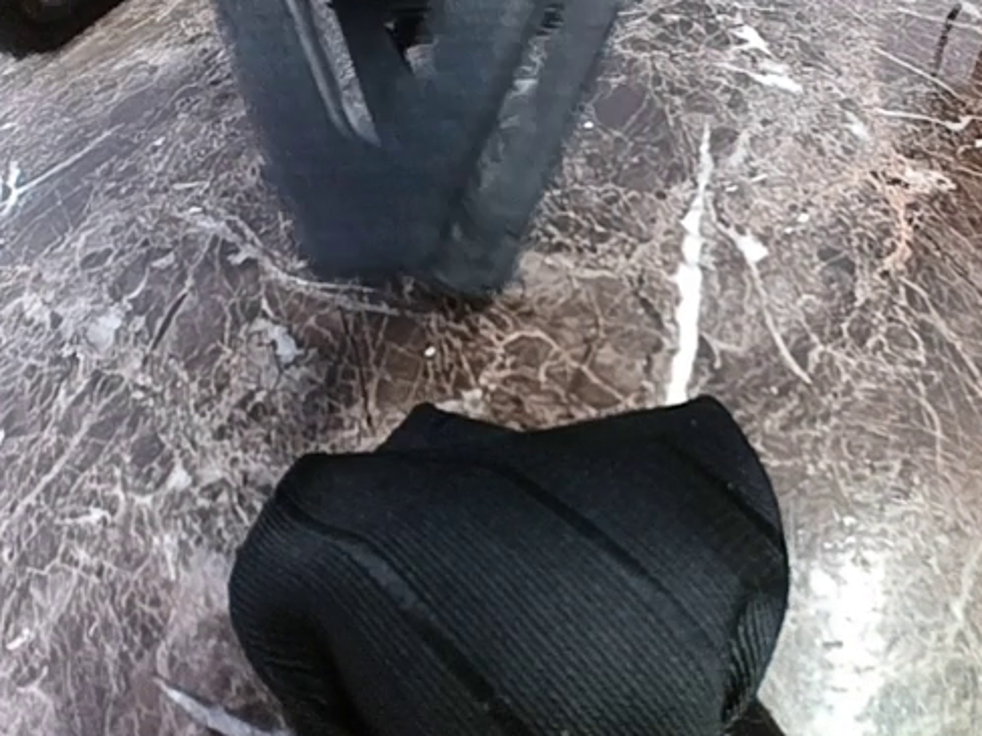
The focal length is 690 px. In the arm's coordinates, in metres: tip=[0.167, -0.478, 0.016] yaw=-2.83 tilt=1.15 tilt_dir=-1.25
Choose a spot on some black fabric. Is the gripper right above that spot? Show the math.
Black fabric: pixel (474, 595)
Spot straight below the gripper: (552, 653)
Gap right in the image ≈ -0.007 m
Gap up in the image ≈ -0.003 m
Image right, in the arm's axes = (cos(yaw), sin(yaw)) = (cos(-2.83), sin(-2.83)) = (-0.952, -0.307)
Image up, in the arm's axes = (-sin(yaw), cos(yaw)) = (0.307, -0.952)
Move = gap right × image right + gap up × image up = -0.007 × (-0.952, -0.307) + (-0.003) × (0.307, -0.952) = (0.006, 0.005) m
New position = tip + move = (0.167, -0.478) + (0.006, 0.005) = (0.173, -0.473) m
Length of the move = √(0.006² + 0.005²) = 0.008 m
Lined up (within 0.02 m)? 0.008 < 0.02, so yes
